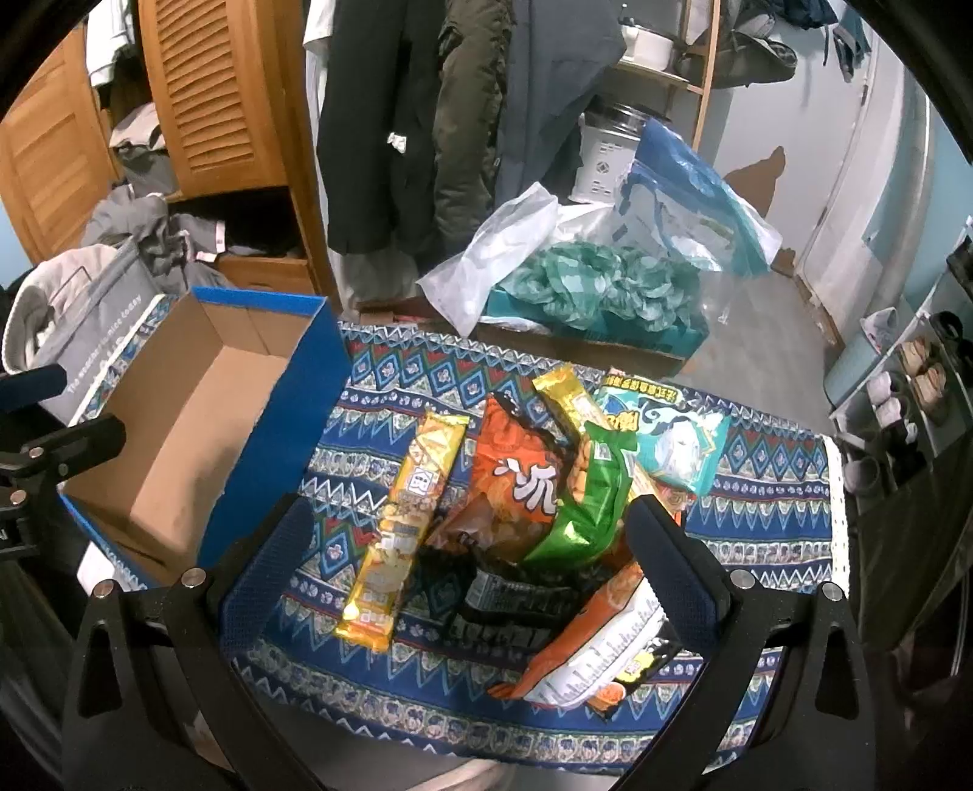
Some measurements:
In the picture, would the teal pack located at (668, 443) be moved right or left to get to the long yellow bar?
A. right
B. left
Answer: B
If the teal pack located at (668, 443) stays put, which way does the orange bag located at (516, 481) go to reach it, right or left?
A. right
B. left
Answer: A
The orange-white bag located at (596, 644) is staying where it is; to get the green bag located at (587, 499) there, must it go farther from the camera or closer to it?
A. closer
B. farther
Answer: A
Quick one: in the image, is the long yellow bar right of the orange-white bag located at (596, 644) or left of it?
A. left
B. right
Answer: A
